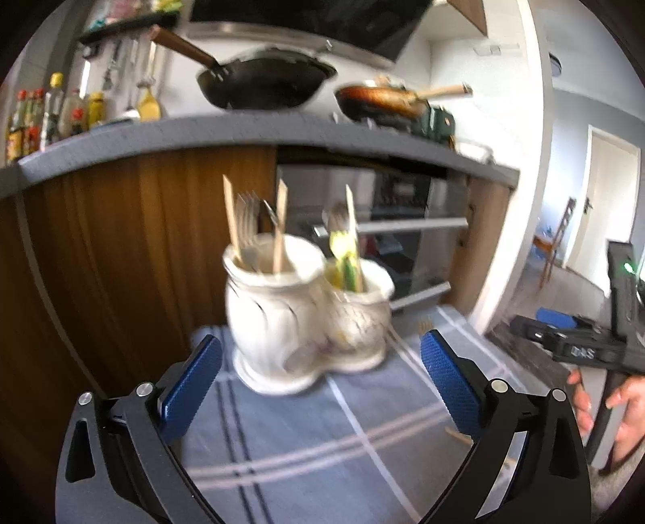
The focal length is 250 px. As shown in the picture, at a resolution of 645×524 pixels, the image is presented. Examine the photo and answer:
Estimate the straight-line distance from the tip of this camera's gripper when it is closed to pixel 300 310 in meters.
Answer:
0.063

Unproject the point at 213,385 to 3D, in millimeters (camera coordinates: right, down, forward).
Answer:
(-124, 135, 239)

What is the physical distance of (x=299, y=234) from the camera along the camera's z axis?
0.436m

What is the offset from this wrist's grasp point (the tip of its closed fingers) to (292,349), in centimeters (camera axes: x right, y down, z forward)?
(-2.5, 3.5, 6.9)

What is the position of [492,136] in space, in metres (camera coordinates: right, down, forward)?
(0.778, -0.596, 0.823)

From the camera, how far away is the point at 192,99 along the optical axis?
618 millimetres

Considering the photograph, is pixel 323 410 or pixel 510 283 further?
pixel 510 283

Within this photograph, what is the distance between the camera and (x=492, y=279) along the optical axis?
0.976m

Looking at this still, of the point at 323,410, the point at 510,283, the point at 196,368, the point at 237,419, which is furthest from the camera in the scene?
the point at 510,283

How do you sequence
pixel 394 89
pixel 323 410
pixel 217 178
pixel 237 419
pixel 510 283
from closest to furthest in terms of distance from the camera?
1. pixel 237 419
2. pixel 323 410
3. pixel 217 178
4. pixel 394 89
5. pixel 510 283

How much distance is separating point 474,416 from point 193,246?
1.291 ft

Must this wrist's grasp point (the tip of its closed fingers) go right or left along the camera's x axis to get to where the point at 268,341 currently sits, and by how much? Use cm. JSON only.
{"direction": "left", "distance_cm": 4.3}

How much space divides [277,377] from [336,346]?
0.221 feet

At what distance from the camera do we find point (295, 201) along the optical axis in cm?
40.4

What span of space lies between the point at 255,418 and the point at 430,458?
7.19 inches

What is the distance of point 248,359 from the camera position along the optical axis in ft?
0.723

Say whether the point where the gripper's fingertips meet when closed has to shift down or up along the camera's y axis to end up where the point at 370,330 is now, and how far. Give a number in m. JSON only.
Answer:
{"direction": "down", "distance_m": 0.028}

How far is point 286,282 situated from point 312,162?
29.6cm

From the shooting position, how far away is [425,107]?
0.626 metres

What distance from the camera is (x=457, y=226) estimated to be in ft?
1.956

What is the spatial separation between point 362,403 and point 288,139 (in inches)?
14.01

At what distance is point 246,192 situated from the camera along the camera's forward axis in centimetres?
35.7

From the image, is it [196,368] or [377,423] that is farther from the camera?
[377,423]

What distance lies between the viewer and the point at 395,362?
29.7cm

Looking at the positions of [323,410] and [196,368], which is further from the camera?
[323,410]

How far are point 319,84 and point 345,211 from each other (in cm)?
46.0

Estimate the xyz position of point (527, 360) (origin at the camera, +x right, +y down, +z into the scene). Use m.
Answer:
(1.048, 0.484, 0.883)
